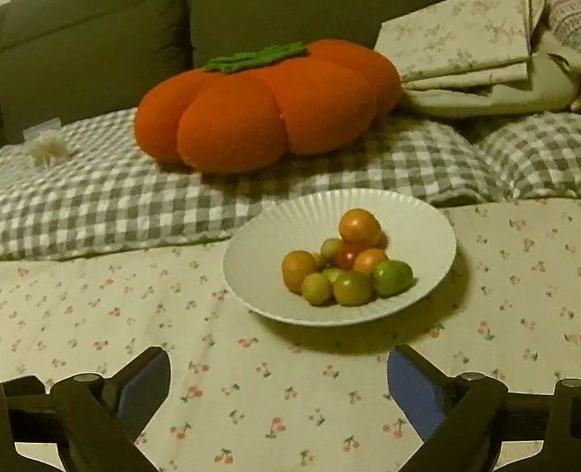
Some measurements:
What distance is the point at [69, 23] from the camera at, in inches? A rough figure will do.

40 inches or so.

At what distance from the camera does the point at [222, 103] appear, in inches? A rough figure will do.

I'd estimate 20 inches.

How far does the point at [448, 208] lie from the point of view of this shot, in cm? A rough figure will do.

It's 48 centimeters away.

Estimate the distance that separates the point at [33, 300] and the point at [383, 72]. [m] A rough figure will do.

roughly 0.54 meters

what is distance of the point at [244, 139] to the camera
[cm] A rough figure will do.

I'd say 51 centimeters.

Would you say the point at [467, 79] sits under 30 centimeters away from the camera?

no

